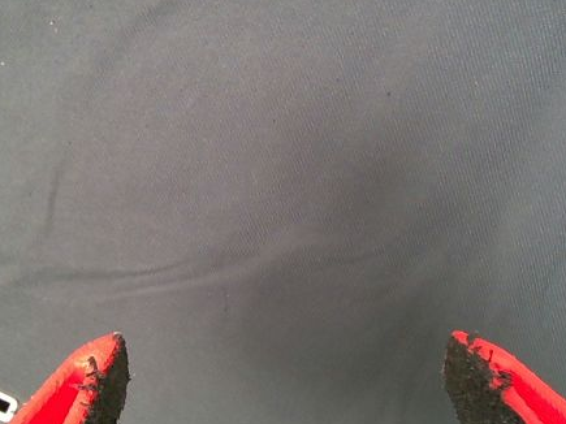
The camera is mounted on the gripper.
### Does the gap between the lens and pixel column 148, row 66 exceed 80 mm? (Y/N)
Y

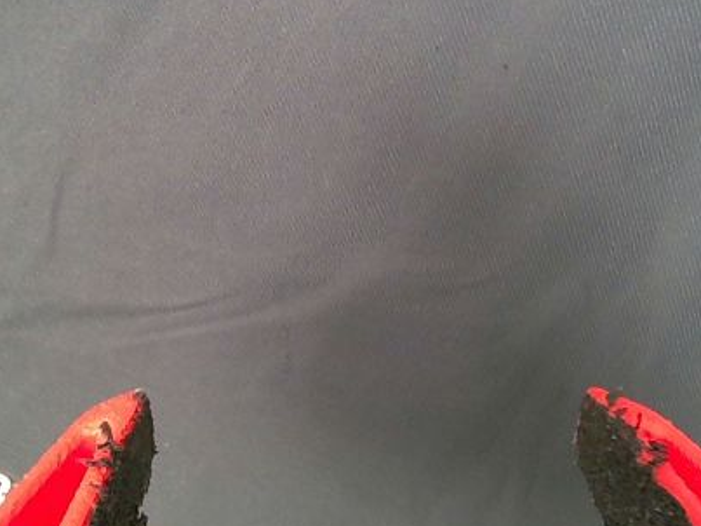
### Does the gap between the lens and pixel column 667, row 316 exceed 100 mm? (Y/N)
Y

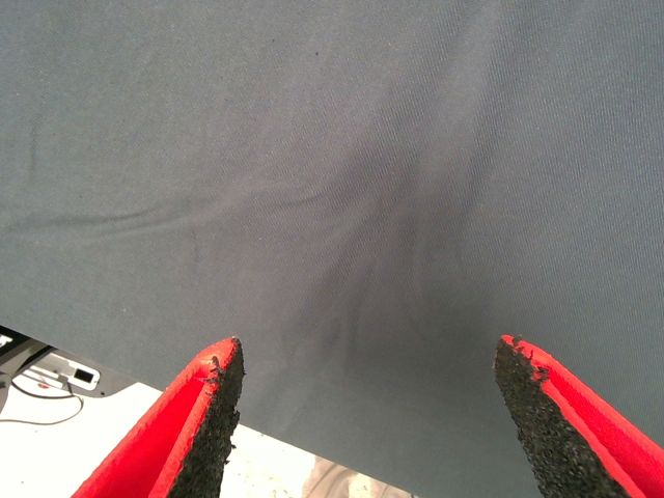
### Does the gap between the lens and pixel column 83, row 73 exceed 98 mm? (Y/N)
Y

